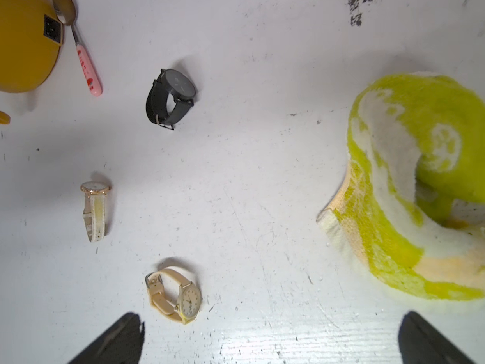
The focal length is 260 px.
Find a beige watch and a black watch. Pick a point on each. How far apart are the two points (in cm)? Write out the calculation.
Beige watch: pixel (183, 311), depth ≈ 28.4 cm
Black watch: pixel (172, 84), depth ≈ 29.4 cm
Gap across the image ≈ 23.3 cm
Depth gap = 29.4 − 28.4 = 1.0 cm
Straight-line distance = √(gap across the image² + depth gap²) = √(23.3² + 1.0²) = 23.3 cm
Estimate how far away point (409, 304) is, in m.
0.240
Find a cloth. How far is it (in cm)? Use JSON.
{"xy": [427, 152], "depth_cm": 13.9}
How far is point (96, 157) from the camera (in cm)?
37.4
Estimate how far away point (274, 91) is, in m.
0.293
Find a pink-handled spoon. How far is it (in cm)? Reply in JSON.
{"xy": [66, 10], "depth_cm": 39.4}
